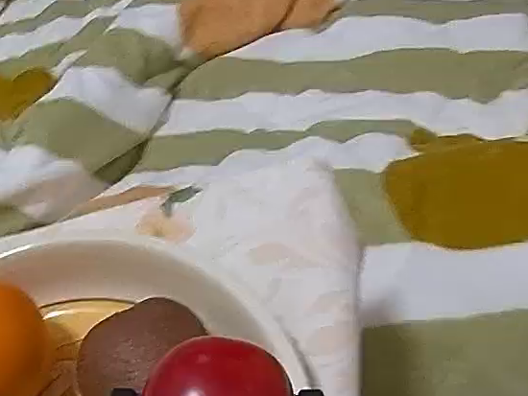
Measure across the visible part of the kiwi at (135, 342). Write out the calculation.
True size ≈ 4.9 cm
Edge pixels: (79, 389), (182, 304)
Size in pixels = √((182 - 79)² + (389 - 304)²) = 134 px
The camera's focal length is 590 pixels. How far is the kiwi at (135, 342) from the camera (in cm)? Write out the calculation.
Distance = focal length · true size / size in pixels = 590 · 4.9 / 134 = 21.6 cm
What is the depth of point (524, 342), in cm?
34.8
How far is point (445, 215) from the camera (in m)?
0.405
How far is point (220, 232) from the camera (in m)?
0.286
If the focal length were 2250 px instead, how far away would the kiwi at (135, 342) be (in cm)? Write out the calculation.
Distance = focal length · true size / size in pixels = 2250 · 4.9 / 134 = 82.3 cm
